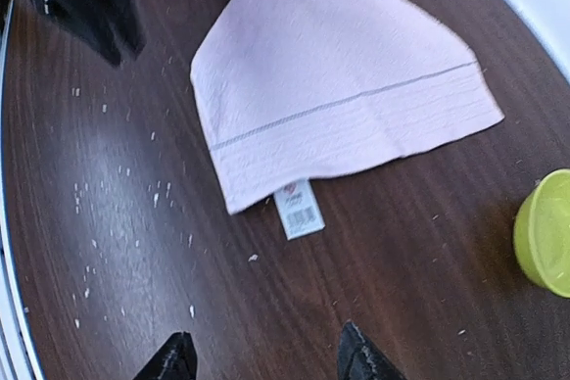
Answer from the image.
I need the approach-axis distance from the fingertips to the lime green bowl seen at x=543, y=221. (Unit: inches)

5.3 inches or so.

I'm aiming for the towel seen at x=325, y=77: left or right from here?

Right for the towel seen at x=325, y=77.

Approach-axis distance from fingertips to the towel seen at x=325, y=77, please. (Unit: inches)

That'd be 10.2 inches.

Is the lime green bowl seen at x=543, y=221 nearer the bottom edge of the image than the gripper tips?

No.

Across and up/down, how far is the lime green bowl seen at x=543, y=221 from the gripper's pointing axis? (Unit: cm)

To line the gripper up with the lime green bowl seen at x=543, y=221 in its own frame, it should move 26.7 centimetres right and 5.2 centimetres down.

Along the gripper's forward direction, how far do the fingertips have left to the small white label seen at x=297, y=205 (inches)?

7.1 inches ahead.

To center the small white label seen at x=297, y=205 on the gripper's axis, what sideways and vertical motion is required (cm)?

The gripper should go 2.7 centimetres right and 4.9 centimetres down.

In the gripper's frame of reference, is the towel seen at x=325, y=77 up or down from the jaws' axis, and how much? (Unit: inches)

The up/down offset of the towel seen at x=325, y=77 from the tool axis, in the gripper's frame, is 1.8 inches up.

